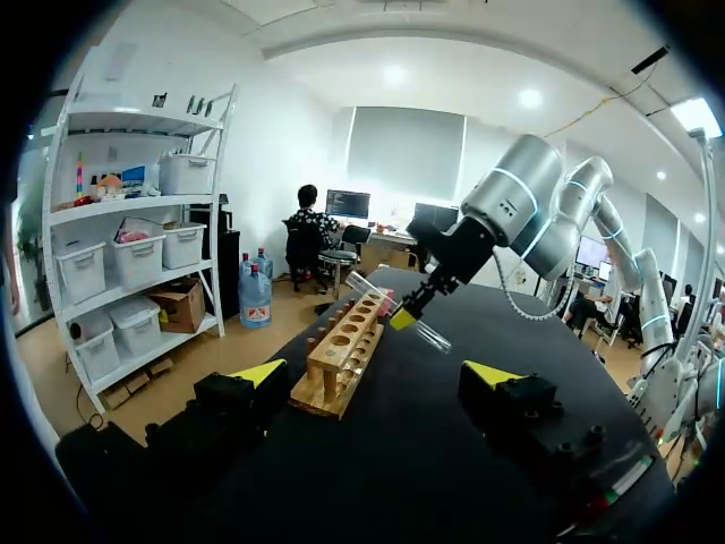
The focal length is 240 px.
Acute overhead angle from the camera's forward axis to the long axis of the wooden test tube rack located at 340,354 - 16°
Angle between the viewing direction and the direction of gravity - 75°
